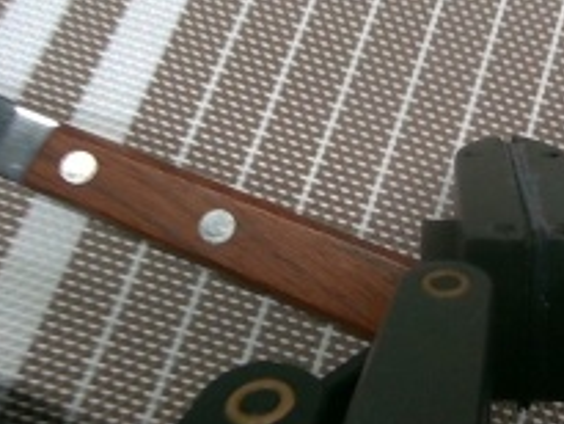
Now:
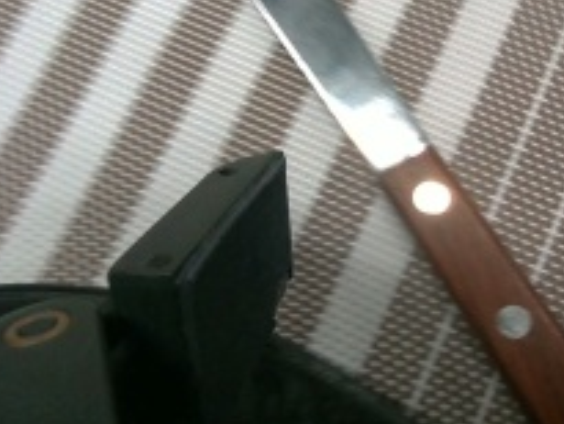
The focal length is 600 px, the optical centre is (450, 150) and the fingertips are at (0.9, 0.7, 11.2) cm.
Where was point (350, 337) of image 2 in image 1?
[5, 342]
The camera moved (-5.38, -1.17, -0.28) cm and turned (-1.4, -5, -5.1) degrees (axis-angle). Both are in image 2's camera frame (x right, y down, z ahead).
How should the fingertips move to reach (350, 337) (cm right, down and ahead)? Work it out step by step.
Match in image 1: (5, 342)
Lens distortion: small
With the camera's turn undone = (5, 342) rotated by (1.4, 5, 5.1) degrees = (71, 280)
Disparity in x = 71 − 350 = -279 px
Pixels from centre = 71 − 450 = -379 px
Depth = (focal length × move right − pixels from centre × move ahead) / disparity = (600 × (-5.38) − (-379) × (-0.28)) / (-279) = (-3228 − 106.12) / (-279) = -3334.12 / (-279) = 12.0 cm
Right of the camera = (x − centre x) × depth / focal length = (350 − 450) × 12.0 / 600 = -2.0 cm
Down from the camera = (y − centre y) × depth / focal length = (337 − 150) × 12.0 / 600 = 3.7 cm
From the fingertips = (right, down, depth) − fingertips = (-2.0, 3.7, 12.0) − (0.9, 0.7, 11.2) = (-2.9, 3.0, 0.8) cm
Between the fingers? no
